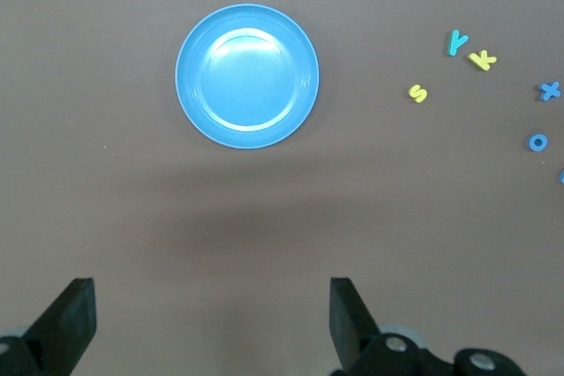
* **planar TCP move to the blue plate at (248, 60):** right by 0.9 in / up by 5.3 in
* **the blue plate at (248, 60) depth along approach from the fingertips:** 16.1 in
